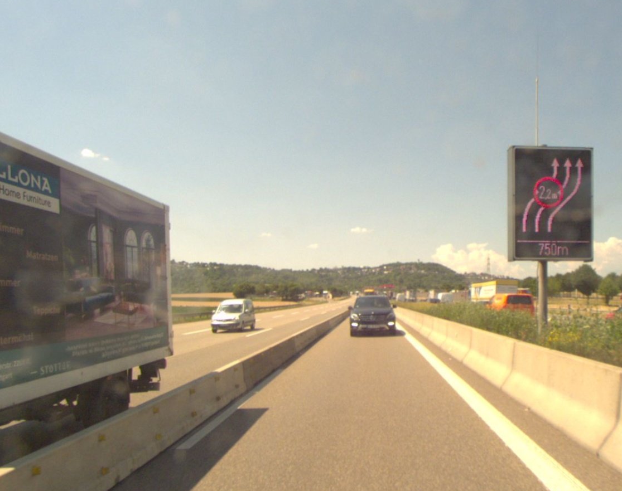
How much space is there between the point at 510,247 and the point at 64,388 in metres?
8.74

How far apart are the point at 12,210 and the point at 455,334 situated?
428 inches

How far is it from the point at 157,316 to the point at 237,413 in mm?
1871

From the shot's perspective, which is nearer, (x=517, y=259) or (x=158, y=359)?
(x=158, y=359)

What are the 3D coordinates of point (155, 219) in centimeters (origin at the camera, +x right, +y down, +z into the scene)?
(-210, -31, 747)

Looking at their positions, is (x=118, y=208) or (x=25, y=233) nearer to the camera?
(x=25, y=233)

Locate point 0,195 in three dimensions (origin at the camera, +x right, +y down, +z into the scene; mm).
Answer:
(-2467, -366, 4522)

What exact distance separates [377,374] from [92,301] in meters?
6.67

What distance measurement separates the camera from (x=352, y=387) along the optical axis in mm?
9374

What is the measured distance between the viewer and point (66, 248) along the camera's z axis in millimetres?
5346

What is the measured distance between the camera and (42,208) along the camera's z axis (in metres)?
5.03

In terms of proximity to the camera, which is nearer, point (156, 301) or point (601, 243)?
point (156, 301)

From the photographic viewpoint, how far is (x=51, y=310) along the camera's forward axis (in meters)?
5.02

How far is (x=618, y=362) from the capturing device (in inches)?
258

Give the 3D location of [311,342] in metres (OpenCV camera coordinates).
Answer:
(0.11, 3.51, 18.00)

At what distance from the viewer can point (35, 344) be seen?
4.75 meters

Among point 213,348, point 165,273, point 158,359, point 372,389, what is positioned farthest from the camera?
point 213,348

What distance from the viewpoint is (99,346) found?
228 inches

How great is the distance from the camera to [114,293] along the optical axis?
20.2 feet

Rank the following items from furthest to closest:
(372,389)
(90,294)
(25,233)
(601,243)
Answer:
(601,243)
(372,389)
(90,294)
(25,233)

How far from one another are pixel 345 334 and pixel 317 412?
16.3 m

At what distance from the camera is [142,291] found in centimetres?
689

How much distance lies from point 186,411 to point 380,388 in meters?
4.12
